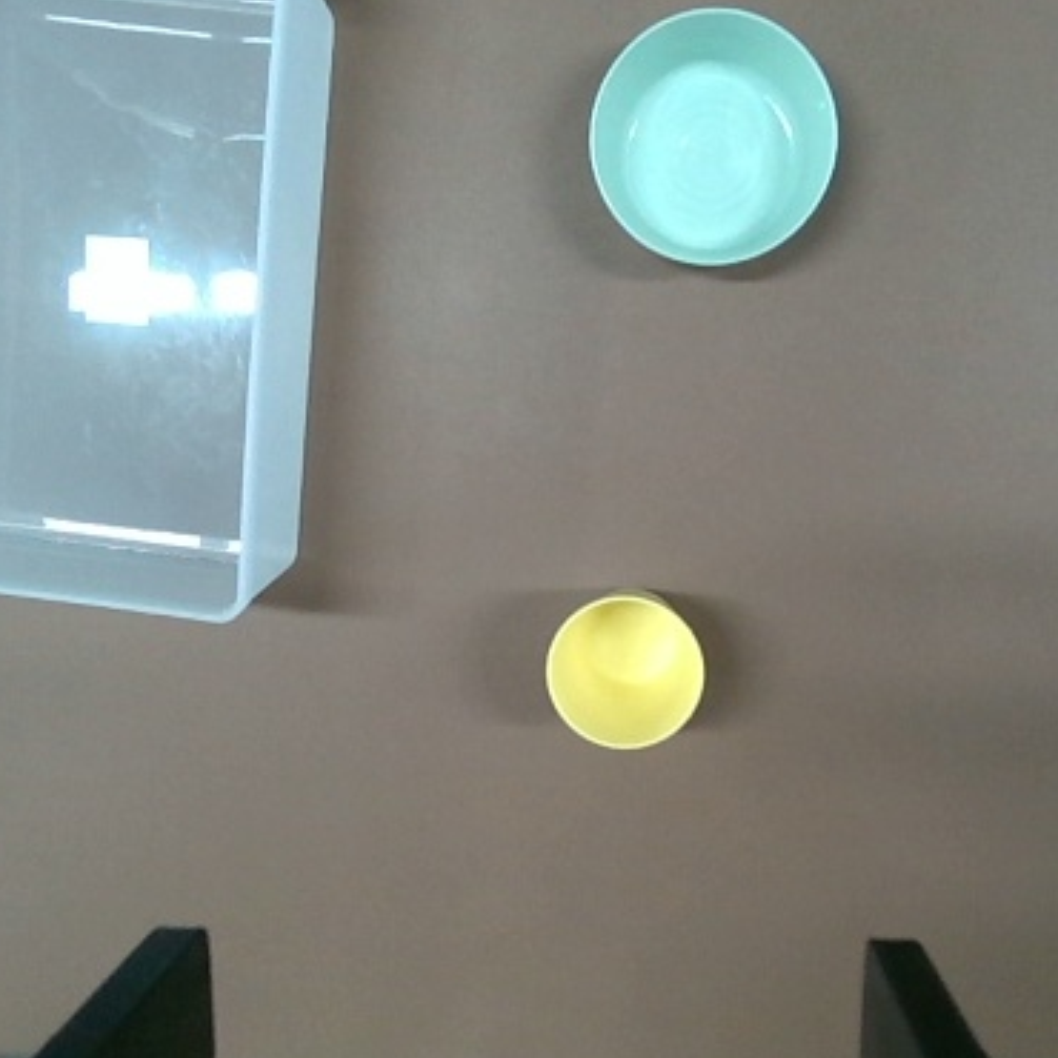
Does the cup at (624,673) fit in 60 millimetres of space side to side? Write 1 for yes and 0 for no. 0
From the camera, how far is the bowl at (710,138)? Roughly 575 millimetres
